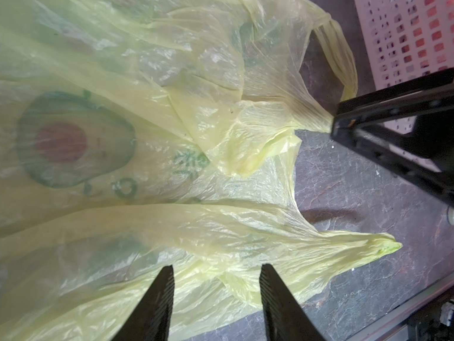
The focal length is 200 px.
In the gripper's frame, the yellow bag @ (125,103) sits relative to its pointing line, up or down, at 60 mm up.
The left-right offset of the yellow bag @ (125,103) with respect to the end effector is 63 mm left.
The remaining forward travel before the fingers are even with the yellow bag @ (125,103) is 77 mm.
